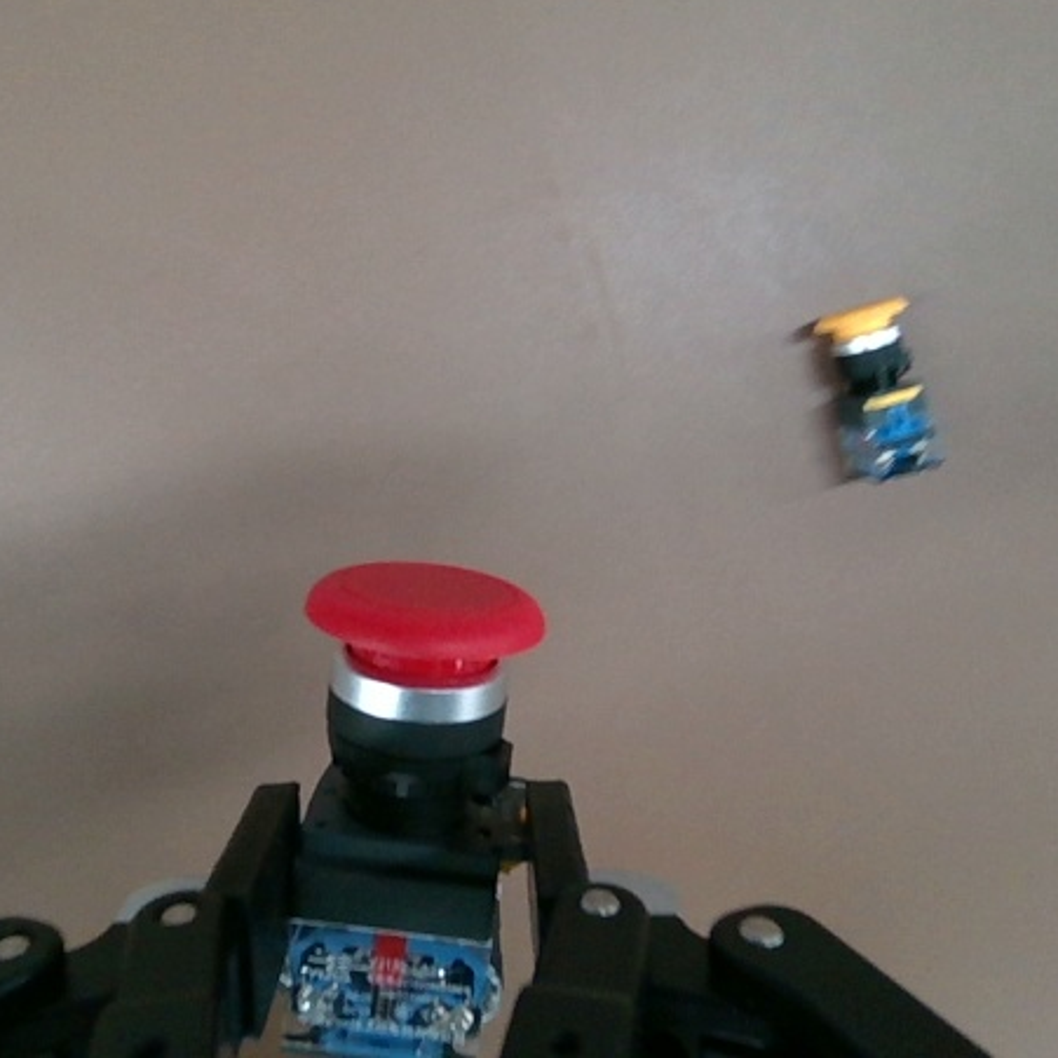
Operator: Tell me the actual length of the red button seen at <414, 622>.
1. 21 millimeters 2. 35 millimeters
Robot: 2.
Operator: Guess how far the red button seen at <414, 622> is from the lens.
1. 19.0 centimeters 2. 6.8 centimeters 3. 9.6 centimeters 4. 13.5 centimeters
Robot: 4.
